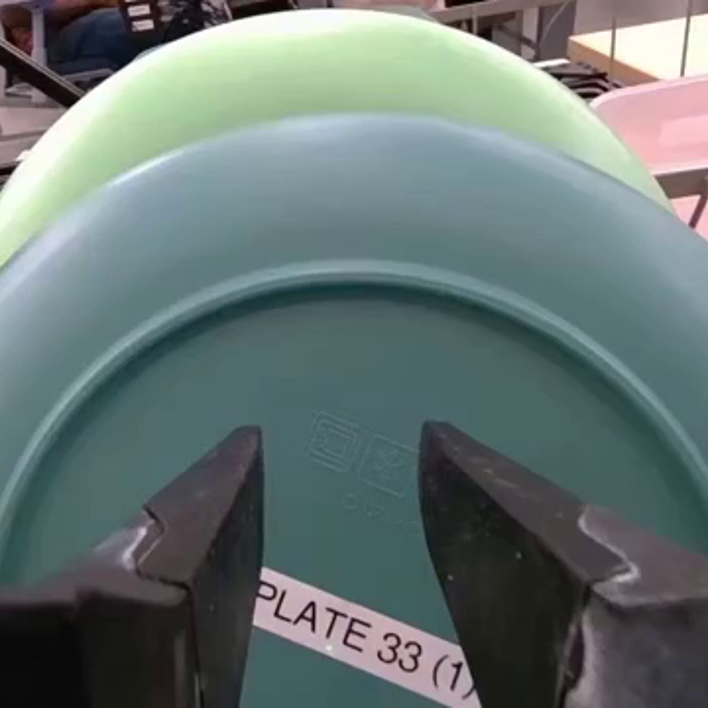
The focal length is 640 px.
<question>side-to-side offset of the teal plate at column 347, row 276 from fingertips
In millimeters, please.</question>
<answer>Right by 1 mm</answer>
<question>What distance along the pointing axis separates the jaws from the teal plate at column 347, row 276 (millimeters)?</question>
<answer>8 mm</answer>
